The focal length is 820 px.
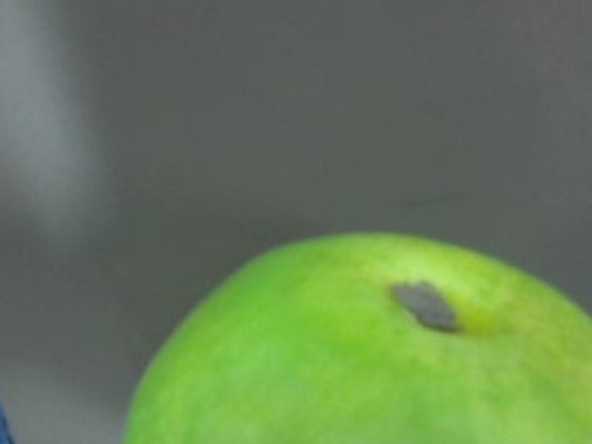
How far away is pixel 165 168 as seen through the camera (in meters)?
0.145

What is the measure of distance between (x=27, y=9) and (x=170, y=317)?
0.199 ft

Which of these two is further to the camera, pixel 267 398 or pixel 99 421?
pixel 99 421

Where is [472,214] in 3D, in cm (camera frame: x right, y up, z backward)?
(3.3, 0.1, -15.2)

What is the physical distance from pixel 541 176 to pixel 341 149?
3.7 cm

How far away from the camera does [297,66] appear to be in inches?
5.57

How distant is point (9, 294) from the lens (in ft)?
0.493

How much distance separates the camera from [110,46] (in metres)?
0.138

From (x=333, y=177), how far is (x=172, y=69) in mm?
34

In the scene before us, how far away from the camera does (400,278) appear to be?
14.6 cm

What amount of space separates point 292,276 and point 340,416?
0.095 feet

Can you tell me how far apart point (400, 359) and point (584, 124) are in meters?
0.056

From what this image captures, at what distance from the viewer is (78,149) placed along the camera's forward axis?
0.143 metres

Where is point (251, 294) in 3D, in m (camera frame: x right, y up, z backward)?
(-0.008, -0.013, -0.147)

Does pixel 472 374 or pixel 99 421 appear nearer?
pixel 472 374

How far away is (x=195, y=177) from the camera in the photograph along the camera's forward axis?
0.146 m

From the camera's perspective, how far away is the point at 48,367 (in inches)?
6.11

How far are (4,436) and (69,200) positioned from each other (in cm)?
5.0

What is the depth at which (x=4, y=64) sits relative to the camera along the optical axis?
138mm

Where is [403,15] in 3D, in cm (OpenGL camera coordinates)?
(1.9, 3.6, -14.0)
